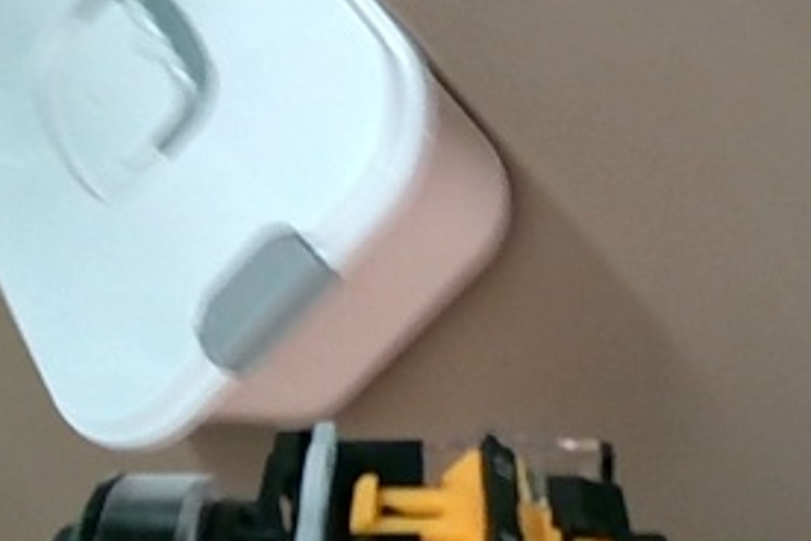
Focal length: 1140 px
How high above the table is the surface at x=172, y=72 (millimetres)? 155 mm.
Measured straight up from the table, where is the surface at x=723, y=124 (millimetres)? 0 mm.
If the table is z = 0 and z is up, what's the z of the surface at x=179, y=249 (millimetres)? 154 mm.
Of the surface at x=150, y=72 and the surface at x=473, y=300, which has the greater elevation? The surface at x=150, y=72.
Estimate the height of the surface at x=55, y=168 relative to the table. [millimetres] 155 mm.
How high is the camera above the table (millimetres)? 522 mm.
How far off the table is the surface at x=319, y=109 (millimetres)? 154 mm.
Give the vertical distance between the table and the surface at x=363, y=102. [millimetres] 153 mm.
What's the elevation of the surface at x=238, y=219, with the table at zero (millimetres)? 153 mm.
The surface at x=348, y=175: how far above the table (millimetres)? 152 mm.
